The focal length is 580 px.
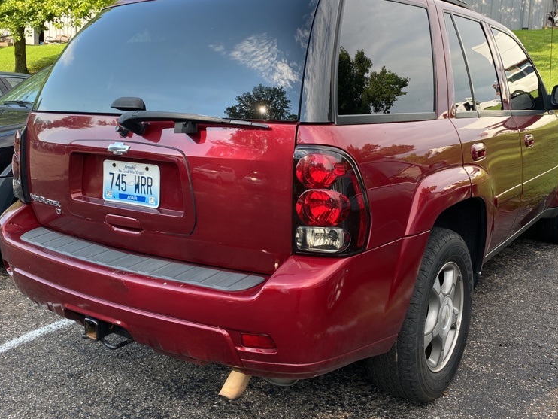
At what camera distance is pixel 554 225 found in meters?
4.95

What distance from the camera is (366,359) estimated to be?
251cm

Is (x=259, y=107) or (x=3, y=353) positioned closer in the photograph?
(x=259, y=107)

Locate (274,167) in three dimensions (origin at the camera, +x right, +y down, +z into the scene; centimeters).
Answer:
(-2, -15, 198)

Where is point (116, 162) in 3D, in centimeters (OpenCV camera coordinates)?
(-65, -19, 235)

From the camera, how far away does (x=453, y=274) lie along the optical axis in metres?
2.73

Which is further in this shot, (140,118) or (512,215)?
(512,215)

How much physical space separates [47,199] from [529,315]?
9.47 feet

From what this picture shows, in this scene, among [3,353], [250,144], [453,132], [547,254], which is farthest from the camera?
[547,254]

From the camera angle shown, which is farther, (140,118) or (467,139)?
(467,139)

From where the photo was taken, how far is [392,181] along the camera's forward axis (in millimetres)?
2151

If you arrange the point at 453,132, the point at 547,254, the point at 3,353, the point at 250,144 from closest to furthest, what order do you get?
the point at 250,144 < the point at 453,132 < the point at 3,353 < the point at 547,254

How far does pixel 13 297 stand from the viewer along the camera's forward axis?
4.06 meters

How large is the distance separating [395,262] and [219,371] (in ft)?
4.25

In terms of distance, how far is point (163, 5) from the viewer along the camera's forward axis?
8.12 feet

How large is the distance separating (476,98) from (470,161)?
499 mm

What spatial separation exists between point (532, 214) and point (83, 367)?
121 inches

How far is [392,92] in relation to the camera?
2340 mm

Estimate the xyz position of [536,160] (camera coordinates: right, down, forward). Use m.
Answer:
(1.73, -0.33, 3.79)

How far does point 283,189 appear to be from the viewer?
1973 mm

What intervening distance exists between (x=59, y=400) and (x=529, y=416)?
2135 millimetres

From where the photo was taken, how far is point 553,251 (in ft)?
16.2

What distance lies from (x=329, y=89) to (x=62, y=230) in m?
1.43
